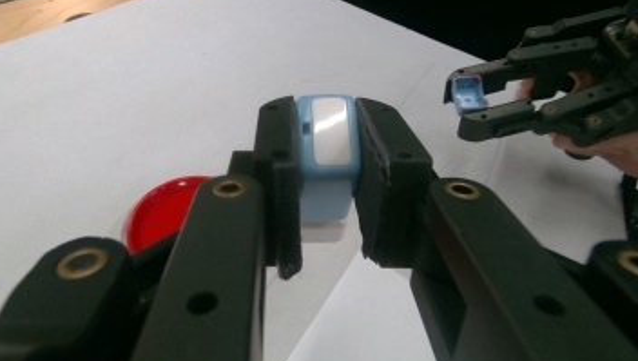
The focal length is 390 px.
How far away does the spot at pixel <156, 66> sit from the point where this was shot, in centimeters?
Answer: 32.4 cm
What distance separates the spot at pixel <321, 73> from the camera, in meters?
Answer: 0.377 m
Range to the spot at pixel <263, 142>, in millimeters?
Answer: 90 mm
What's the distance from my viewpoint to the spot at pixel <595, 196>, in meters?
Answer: 0.341 m
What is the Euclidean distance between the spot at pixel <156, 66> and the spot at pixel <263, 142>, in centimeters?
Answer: 28.1 cm
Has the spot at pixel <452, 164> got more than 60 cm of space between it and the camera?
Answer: No
